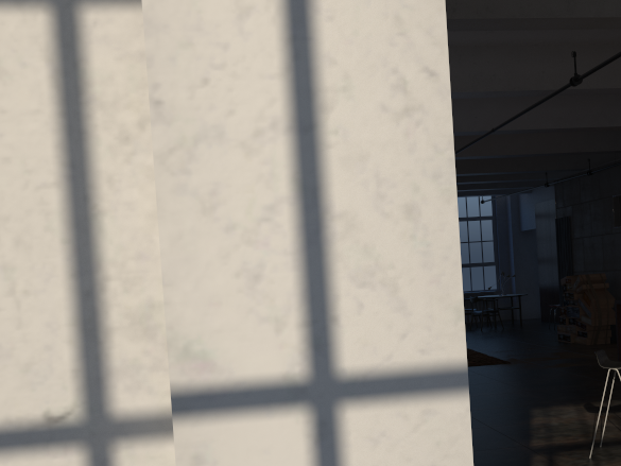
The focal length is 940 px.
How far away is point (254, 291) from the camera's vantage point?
1.27 meters

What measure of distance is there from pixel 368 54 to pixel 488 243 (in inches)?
1017

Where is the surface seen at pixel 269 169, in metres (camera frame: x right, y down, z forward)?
(-0.05, -0.08, 1.28)

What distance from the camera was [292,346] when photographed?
4.15 ft

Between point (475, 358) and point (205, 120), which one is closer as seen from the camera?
point (205, 120)

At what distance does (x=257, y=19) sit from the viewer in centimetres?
128

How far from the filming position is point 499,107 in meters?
13.2

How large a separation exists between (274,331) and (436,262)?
9.5 inches

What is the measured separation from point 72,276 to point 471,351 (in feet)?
52.0

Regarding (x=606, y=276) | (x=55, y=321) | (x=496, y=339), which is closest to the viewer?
(x=55, y=321)

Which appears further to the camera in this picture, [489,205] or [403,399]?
[489,205]

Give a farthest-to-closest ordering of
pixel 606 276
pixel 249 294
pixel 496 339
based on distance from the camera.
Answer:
pixel 496 339 > pixel 606 276 > pixel 249 294

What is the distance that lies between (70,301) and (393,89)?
0.55 meters

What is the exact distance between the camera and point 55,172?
54.6 inches

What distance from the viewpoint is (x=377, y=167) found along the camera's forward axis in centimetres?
129

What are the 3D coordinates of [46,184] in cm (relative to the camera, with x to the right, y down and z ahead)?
(-37, -7, 139)

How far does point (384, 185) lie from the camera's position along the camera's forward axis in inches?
50.7

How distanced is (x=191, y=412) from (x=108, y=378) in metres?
0.18

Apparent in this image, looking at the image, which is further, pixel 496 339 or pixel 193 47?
pixel 496 339

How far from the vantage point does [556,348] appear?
16480 millimetres

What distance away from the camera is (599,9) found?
24.2 ft

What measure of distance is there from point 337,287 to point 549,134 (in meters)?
15.6

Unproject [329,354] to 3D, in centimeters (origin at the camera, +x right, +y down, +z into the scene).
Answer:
(3, 16, 127)
